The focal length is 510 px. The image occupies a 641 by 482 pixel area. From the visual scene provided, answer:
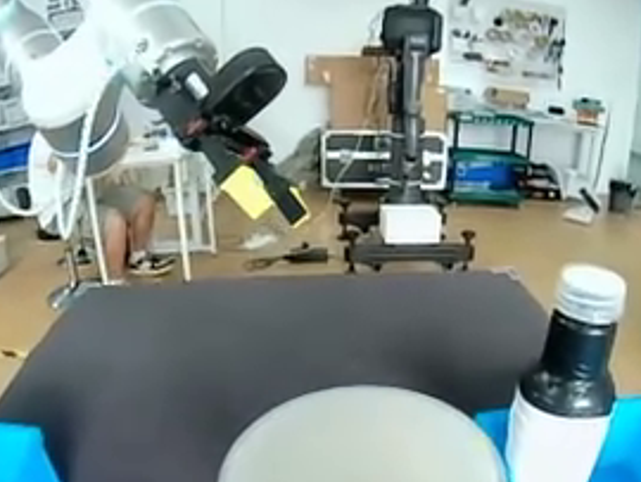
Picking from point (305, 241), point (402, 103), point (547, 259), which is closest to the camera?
point (402, 103)

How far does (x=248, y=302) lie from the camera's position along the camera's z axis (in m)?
0.673

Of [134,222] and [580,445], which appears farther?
[134,222]

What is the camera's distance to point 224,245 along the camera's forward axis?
3108 mm

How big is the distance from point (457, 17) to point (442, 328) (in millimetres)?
4074

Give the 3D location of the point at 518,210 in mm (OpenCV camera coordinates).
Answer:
(1532, -283, 3735)

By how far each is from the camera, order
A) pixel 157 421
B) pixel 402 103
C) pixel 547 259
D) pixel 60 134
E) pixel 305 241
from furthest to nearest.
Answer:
pixel 305 241
pixel 547 259
pixel 402 103
pixel 60 134
pixel 157 421

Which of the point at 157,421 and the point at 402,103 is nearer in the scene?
the point at 157,421

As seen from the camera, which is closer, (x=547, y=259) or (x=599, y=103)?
(x=547, y=259)

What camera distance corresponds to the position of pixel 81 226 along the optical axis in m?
2.225

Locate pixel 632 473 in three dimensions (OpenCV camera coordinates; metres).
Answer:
(0.262, 0.188, 0.329)

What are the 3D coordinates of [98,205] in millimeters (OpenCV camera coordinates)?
(-1092, -216, 2314)

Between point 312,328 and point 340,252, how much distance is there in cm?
228.1

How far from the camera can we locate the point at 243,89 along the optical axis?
44.6cm

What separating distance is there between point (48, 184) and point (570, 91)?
13.803 ft

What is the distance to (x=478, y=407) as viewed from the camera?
1.472 ft

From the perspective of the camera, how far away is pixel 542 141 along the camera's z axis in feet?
13.848

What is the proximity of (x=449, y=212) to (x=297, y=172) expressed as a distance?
1267mm

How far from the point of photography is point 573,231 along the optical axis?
3253mm

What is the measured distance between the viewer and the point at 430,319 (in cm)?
62.0

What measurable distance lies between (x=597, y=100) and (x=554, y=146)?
2.081 feet

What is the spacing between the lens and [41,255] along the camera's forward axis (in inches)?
122.79

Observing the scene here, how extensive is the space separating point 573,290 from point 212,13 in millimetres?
4310
